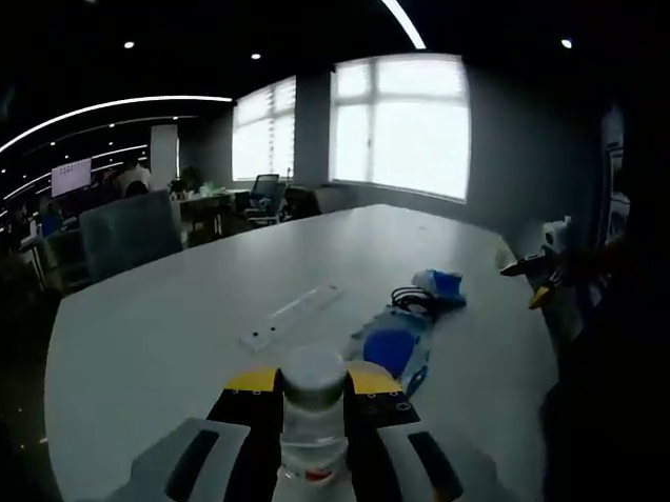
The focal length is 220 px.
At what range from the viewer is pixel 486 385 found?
0.800 ft

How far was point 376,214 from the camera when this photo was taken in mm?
1331

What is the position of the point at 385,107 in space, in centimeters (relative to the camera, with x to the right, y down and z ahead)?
(60.3, -169.7, 219.8)

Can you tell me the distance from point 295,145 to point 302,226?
8.346 feet

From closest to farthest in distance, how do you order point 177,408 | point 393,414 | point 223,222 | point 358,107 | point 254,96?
point 393,414, point 177,408, point 358,107, point 223,222, point 254,96

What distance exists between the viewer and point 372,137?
2419 mm

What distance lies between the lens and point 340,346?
0.330m

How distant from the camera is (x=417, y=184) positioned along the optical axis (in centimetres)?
228.5

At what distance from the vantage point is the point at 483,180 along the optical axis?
5.698 ft

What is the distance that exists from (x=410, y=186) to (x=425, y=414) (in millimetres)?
2435

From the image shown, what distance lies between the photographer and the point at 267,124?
331.4 centimetres

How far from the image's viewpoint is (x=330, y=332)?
381 mm

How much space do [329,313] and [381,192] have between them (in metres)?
2.291

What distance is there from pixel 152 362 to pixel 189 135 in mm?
6511

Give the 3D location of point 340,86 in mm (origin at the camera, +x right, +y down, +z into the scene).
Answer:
(104, -2209, 2401)

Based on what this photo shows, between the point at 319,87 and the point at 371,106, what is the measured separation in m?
0.868

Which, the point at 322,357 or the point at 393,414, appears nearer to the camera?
the point at 393,414

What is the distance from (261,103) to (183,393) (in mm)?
4316

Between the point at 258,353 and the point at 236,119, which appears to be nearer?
the point at 258,353

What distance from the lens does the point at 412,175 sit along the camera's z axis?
2291 millimetres

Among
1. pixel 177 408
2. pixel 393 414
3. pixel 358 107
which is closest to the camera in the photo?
pixel 393 414

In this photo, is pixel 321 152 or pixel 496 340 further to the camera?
pixel 321 152

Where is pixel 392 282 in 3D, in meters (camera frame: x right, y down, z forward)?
(0.147, 0.080, 0.556)
